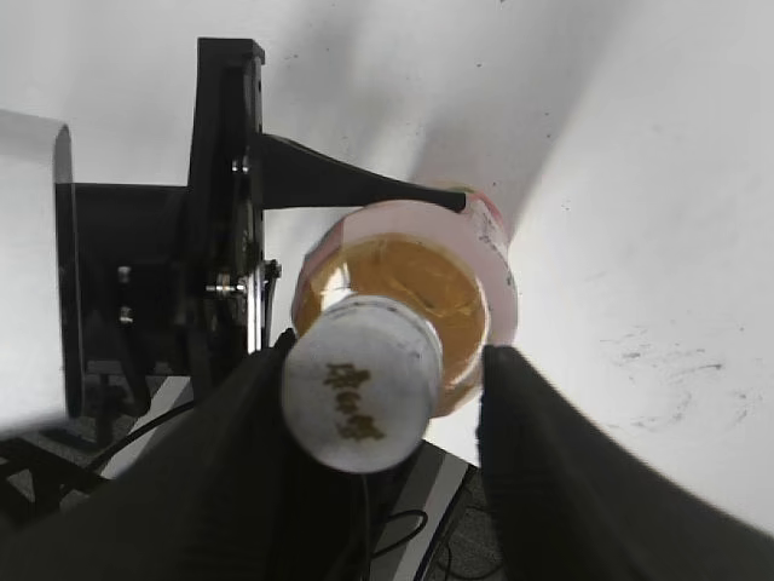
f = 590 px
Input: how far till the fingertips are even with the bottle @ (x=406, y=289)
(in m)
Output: 0.029 meters
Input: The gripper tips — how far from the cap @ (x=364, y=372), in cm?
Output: 1.6 centimeters
